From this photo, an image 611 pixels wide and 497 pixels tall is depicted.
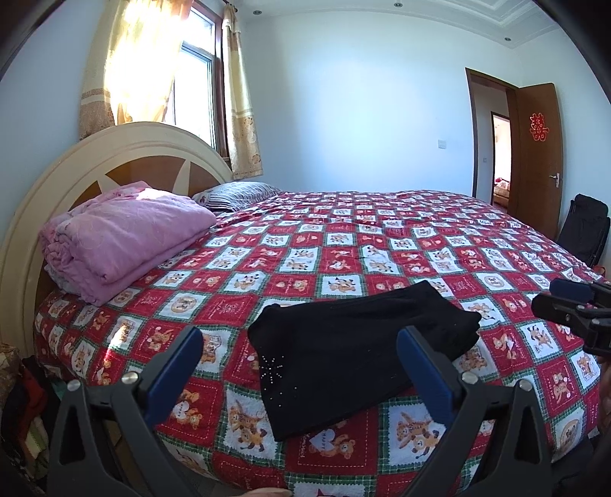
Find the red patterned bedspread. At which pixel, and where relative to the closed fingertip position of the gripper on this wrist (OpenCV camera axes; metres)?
(344, 244), offset (0.128, -0.082, 0.511)

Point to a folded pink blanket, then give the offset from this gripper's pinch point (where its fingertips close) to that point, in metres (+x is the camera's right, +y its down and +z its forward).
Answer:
[126,241], offset (-0.411, -0.081, 0.318)

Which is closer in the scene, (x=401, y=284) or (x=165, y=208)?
(x=401, y=284)

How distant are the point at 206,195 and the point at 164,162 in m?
0.318

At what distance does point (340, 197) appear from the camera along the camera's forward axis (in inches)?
53.29

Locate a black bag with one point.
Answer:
(584, 233)

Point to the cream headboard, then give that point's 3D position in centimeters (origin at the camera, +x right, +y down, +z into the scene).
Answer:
(114, 153), at (-77.8, -45.7, 68.2)

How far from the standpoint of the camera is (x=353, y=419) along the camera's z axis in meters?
0.210

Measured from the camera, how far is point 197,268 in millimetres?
541

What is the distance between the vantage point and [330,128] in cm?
213.8

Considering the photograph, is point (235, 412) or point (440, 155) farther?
point (440, 155)

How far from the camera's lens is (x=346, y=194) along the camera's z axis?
143.7 cm

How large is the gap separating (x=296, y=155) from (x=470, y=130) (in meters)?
2.045

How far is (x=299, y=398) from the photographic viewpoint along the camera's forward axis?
216 mm

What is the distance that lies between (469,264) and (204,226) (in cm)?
83.5

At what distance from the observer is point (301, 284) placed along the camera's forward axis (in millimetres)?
452

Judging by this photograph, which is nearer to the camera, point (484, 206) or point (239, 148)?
point (484, 206)

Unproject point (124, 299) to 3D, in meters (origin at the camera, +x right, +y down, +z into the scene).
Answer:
(-0.399, 0.087, 0.424)

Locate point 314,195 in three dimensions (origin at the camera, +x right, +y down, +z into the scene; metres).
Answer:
(0.101, -0.411, 1.437)

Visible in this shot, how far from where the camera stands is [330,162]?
2.291 metres

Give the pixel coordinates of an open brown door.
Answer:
[535,153]

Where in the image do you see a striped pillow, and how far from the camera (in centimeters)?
(240, 193), 127.8 centimeters

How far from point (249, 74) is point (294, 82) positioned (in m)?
0.541
